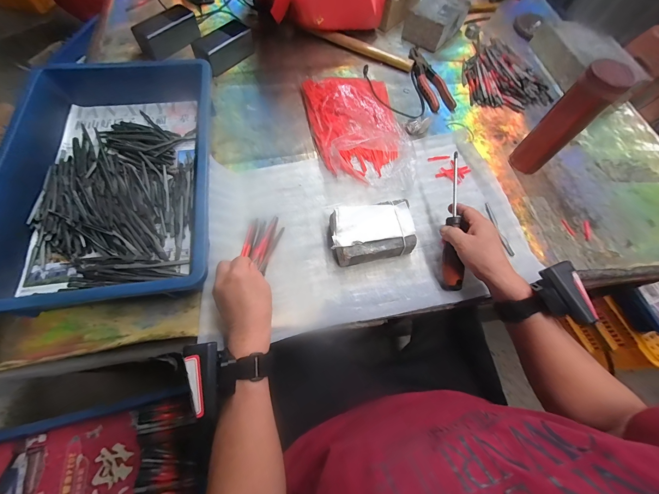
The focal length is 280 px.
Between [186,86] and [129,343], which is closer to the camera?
[129,343]

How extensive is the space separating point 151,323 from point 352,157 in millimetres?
419

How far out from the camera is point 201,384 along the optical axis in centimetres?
27.0

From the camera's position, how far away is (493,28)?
31.29 inches

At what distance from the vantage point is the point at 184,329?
1.221ft

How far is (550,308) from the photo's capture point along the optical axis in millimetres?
324

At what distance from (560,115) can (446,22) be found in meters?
0.379

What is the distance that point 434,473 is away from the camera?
0.208m

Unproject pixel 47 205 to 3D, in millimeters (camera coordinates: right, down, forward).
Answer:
(-419, -61, 419)

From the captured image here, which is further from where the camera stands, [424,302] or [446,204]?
[446,204]

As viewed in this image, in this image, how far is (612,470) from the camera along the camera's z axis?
0.185 metres

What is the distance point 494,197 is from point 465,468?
1.435 ft

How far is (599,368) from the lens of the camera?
0.310m

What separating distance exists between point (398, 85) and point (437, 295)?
19.53 inches

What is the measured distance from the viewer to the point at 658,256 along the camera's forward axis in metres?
0.483

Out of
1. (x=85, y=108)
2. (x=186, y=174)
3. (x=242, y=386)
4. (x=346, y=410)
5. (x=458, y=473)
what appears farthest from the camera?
(x=85, y=108)

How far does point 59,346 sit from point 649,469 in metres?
0.580

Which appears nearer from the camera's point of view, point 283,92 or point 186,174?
point 186,174

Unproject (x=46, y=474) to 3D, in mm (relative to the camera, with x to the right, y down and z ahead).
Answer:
(-478, 384, 476)

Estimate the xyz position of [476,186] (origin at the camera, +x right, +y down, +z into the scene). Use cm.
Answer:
(27.1, -11.1, 51.9)

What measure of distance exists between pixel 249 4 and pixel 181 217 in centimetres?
64.7

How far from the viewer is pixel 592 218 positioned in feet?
1.683

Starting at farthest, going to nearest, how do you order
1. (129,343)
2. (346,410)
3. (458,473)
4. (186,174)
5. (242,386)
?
(186,174) > (346,410) > (129,343) > (242,386) > (458,473)
